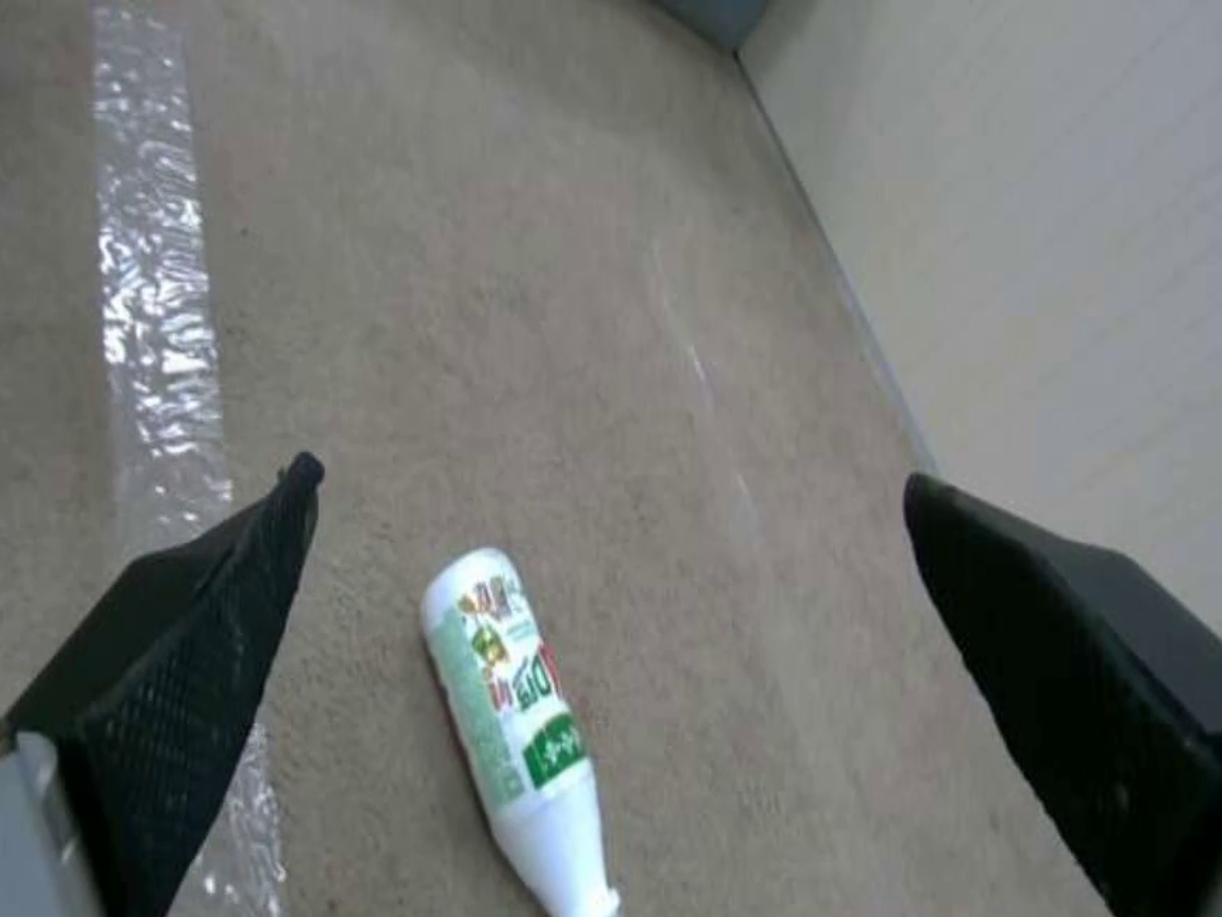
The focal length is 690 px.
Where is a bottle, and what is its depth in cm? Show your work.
Pixel: (531, 767)
Endpoints: (473, 771), (578, 733)
Size in pixels = sqrt((578 - 473)^2 + (771 - 733)^2) = 112 px
Physical size ≈ 4.9 cm
Distance = focal length * physical size / size in pixels = 690 * 4.9 / 112 = 30.2 cm
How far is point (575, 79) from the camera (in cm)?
66.7
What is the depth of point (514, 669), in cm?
31.4
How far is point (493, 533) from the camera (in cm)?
38.7
